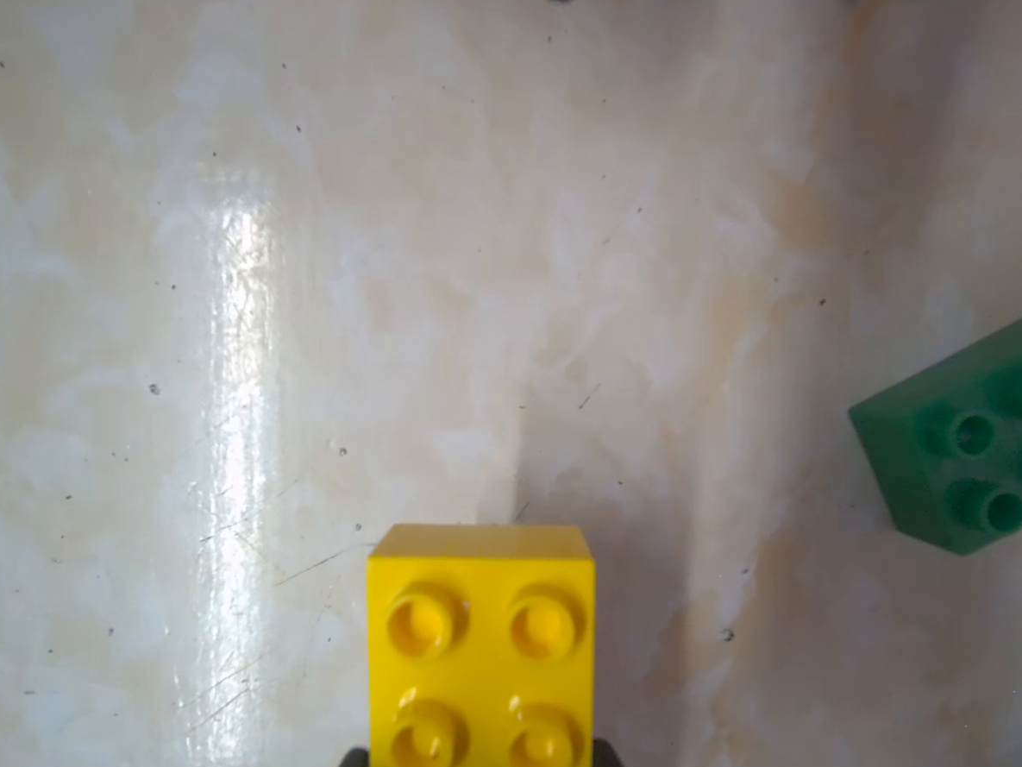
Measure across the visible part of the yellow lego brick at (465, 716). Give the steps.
True size ≈ 3.1 cm
Endpoints: (370, 716), (590, 718)
Size in the image = √((590 − 370)² + (718 − 716)²) = 220 px
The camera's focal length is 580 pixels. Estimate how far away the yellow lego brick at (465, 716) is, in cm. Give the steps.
Distance from the camera = focal length × true size ÷ size in the image = 580 × 3.1 ÷ 220 = 8.2 cm
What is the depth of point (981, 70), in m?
0.128
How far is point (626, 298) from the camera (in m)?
0.135
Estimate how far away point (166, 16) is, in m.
0.131
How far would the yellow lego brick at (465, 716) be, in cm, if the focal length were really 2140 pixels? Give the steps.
Distance from the camera = focal length × true size ÷ size in the image = 2140 × 3.1 ÷ 220 = 30.2 cm
